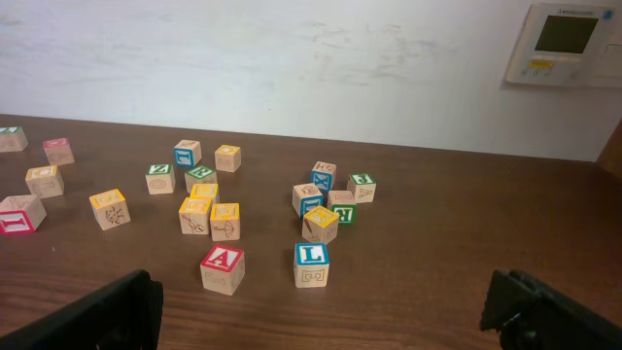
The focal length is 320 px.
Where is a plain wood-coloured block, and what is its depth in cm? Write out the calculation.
Location: (44, 179)
Edge pixels: (42, 167), (47, 196)
Apparent size = √((47 − 42)² + (196 − 167)²) = 29 px
Real size ≈ 3.7 cm
Depth = focal length × real size ÷ apparent size = 320 × 3.7 ÷ 29 = 40.8 cm
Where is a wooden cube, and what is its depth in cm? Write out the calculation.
Location: (224, 262)
Edge pixels: (216, 291), (228, 246)
Apparent size = √((228 − 216)² + (291 − 246)²) = 47 px
Real size ≈ 4.1 cm
Depth = focal length × real size ÷ apparent size = 320 × 4.1 ÷ 47 = 27.9 cm
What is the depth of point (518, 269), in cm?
35.2
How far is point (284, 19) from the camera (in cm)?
53.2
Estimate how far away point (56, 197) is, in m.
0.40
